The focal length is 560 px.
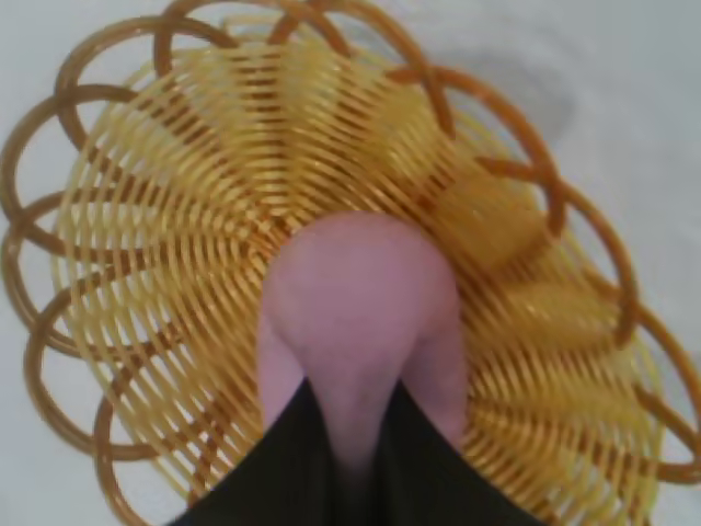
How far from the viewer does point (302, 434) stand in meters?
0.088

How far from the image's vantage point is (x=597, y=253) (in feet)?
0.456

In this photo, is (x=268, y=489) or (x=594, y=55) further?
(x=594, y=55)

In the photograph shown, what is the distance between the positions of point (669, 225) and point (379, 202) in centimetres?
7.0

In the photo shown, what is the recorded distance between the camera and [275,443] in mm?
85

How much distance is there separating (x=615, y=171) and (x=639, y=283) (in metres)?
0.028

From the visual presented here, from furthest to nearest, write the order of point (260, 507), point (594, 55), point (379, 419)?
point (594, 55) → point (379, 419) → point (260, 507)

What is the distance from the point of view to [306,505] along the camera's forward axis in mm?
69

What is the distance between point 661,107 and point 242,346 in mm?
116

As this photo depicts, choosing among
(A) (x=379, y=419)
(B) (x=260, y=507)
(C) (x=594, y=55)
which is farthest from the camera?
(C) (x=594, y=55)

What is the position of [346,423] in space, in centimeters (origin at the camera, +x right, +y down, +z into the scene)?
(-0.1, 2.8, 9.3)

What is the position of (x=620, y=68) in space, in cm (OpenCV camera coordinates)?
(6.2, -4.3, 13.3)

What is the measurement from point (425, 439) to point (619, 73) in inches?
3.89

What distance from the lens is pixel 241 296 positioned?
144 mm

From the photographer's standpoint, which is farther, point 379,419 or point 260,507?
point 379,419

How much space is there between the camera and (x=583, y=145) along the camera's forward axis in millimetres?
136

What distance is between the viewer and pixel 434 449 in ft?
0.275

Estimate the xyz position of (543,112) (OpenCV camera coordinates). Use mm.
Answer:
(46, -33, 136)

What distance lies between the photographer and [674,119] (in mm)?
133

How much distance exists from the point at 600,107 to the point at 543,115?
13mm

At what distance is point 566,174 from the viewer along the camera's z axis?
0.137 meters
